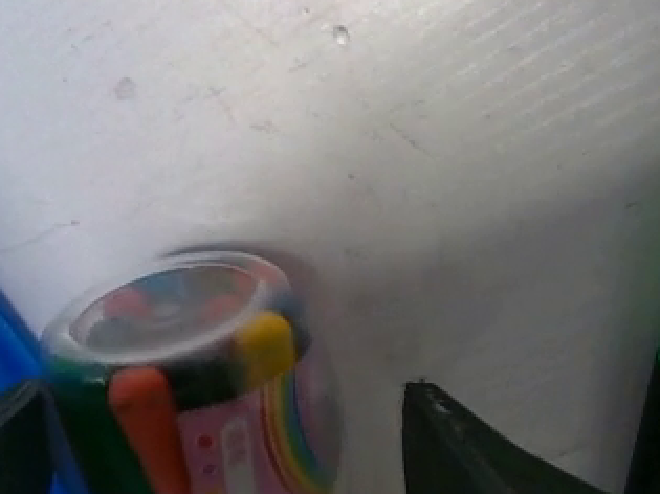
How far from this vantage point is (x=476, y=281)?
5.57 inches

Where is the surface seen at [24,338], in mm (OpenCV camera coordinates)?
(-67, 20, 175)

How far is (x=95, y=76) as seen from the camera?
14.7 centimetres

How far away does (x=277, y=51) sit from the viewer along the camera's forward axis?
13.6 cm

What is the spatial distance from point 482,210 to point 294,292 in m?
0.038

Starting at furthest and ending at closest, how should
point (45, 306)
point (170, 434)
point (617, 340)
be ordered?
point (45, 306) > point (617, 340) > point (170, 434)

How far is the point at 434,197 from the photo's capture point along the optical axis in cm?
13.8

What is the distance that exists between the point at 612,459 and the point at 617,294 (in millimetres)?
32

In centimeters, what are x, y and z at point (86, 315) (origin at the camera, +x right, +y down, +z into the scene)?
(-4.1, 1.1, 13.5)

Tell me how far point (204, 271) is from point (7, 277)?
0.176ft

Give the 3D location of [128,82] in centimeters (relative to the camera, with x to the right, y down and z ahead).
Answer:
(-3.6, -2.9, 14.5)

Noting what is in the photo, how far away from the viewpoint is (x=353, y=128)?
13.7cm

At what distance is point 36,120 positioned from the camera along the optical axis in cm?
15.4

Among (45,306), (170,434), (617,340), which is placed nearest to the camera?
(170,434)

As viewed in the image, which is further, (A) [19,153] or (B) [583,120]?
(A) [19,153]

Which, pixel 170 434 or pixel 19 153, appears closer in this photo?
pixel 170 434

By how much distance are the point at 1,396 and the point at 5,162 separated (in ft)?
0.178

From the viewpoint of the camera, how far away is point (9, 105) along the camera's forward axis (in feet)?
0.506

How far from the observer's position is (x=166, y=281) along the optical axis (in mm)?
142

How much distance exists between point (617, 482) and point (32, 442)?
102 mm

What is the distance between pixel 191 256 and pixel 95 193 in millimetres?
23

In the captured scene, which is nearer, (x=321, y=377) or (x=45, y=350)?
(x=45, y=350)

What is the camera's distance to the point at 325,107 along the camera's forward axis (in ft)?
0.450
